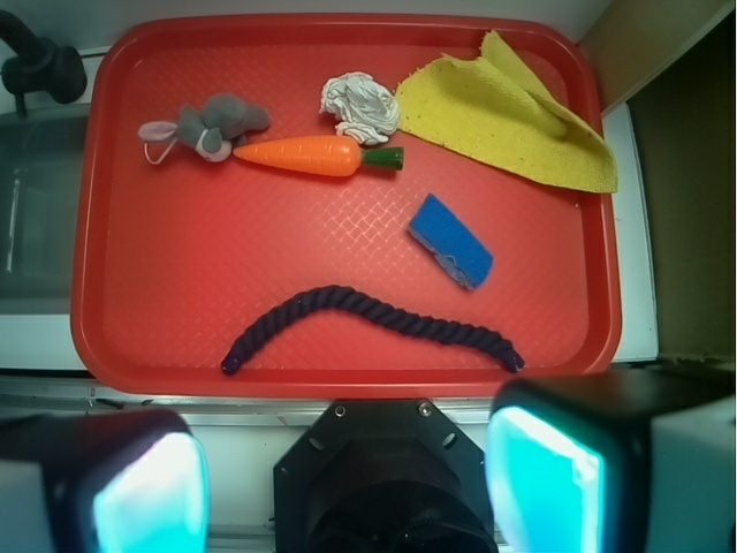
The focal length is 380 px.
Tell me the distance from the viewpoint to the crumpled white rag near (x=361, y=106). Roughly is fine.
27 cm
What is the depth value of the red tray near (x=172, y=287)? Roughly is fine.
29 cm
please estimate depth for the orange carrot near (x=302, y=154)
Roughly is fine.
28 cm
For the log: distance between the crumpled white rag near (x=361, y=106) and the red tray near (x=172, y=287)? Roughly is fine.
20 cm
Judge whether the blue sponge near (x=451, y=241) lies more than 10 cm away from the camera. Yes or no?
Yes
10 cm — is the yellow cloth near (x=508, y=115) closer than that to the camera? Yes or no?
No
